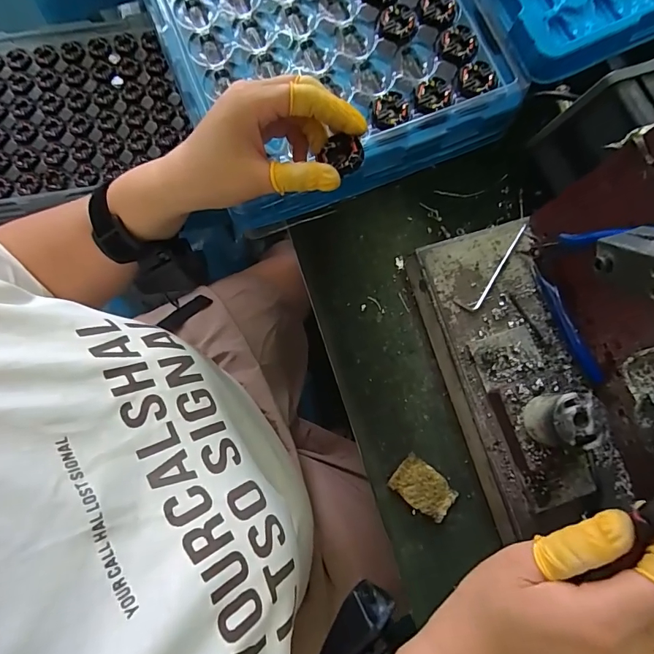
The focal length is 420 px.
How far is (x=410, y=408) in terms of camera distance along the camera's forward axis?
37.3 cm

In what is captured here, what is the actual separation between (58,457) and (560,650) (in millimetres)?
262

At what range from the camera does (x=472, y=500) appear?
14.16 inches

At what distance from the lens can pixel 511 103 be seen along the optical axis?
0.36m

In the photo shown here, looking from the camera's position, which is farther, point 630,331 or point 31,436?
point 630,331

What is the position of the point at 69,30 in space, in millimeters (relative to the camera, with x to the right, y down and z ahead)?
(-380, -437, 620)

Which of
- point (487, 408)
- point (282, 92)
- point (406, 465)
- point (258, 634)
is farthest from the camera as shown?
point (406, 465)

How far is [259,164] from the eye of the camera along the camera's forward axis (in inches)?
11.05

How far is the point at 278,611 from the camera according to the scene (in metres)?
0.25

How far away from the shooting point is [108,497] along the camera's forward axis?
0.22 meters

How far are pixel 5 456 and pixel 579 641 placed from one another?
278mm

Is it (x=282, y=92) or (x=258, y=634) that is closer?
(x=258, y=634)

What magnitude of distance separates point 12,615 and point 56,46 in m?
0.74

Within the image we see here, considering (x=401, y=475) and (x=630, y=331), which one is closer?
(x=630, y=331)

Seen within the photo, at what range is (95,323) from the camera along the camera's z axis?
278mm

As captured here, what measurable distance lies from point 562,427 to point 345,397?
0.17m

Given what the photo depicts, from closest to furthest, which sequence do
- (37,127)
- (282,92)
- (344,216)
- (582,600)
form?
(582,600) < (282,92) < (344,216) < (37,127)

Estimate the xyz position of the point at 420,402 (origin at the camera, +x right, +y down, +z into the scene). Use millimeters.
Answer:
(83, 67, 374)

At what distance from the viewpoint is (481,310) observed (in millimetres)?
339

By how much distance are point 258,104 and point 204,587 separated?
0.930ft

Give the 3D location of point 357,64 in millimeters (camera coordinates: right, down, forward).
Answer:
(27, -229, 370)

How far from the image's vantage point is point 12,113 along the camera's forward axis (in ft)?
1.94

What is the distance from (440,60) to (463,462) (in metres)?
0.35
